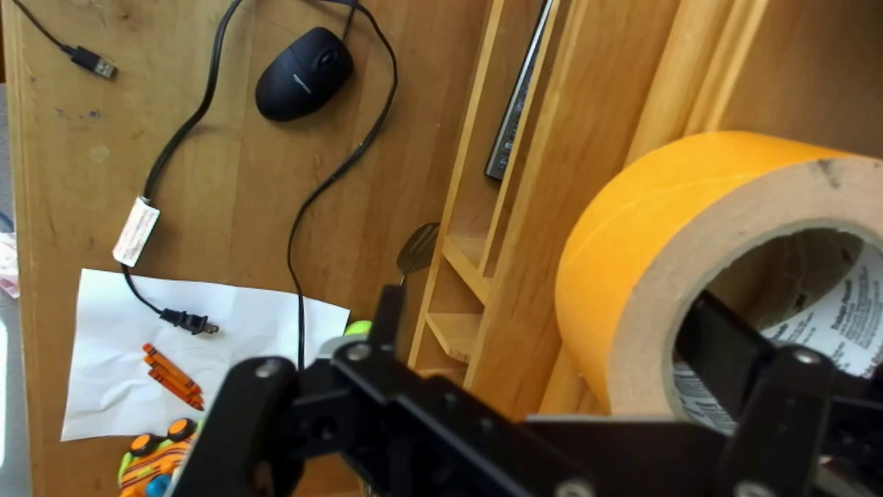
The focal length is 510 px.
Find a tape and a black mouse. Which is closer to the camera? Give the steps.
Tape: at (737, 215), depth: about 13.3 cm
Black mouse: at (308, 73), depth: about 48.8 cm
Depths: 13.3 < 48.8
Closer to the camera: tape
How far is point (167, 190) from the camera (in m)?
0.514
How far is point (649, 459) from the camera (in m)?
0.086
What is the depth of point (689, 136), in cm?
18.4
